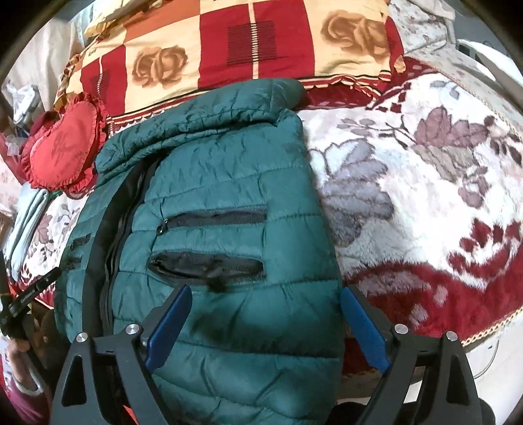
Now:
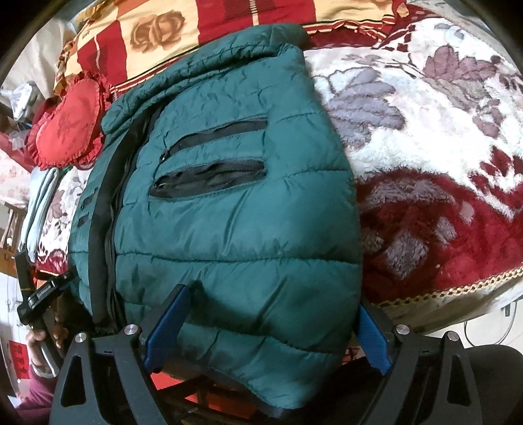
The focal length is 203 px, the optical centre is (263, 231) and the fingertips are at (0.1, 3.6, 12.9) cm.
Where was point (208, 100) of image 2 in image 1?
[206, 173]
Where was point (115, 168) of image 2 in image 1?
[109, 221]
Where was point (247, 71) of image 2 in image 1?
[246, 142]
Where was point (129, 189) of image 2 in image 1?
[126, 254]
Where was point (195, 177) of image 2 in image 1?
[195, 264]
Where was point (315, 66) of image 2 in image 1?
[312, 135]
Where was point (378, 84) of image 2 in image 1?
[372, 163]
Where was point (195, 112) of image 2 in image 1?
[193, 183]
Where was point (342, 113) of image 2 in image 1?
[335, 201]
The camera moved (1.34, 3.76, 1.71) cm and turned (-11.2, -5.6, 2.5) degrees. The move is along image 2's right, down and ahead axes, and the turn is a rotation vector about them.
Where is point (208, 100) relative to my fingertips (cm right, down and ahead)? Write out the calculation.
Same point in image 1: (206, 173)
Lens distortion: too large to triangulate
Depth ≈ 17.0 cm
Right of the camera ≈ -5.7 cm
Down from the camera ≈ -13.4 cm
Offset = (right, down, depth) - fingertips = (-5.7, -13.4, 17.0) - (0.1, 3.6, 12.9) = (-5.8, -17.0, 4.1) cm
If I closed now, would that point be between the fingertips? no
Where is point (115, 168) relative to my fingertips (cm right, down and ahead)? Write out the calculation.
Same point in image 1: (109, 221)
Lens distortion: too large to triangulate
Depth ≈ 20.4 cm
Right of the camera ≈ -19.5 cm
Down from the camera ≈ -8.4 cm
Offset = (right, down, depth) - fingertips = (-19.5, -8.4, 20.4) - (0.1, 3.6, 12.9) = (-19.6, -12.0, 7.5) cm
If I closed now, would that point be between the fingertips? no
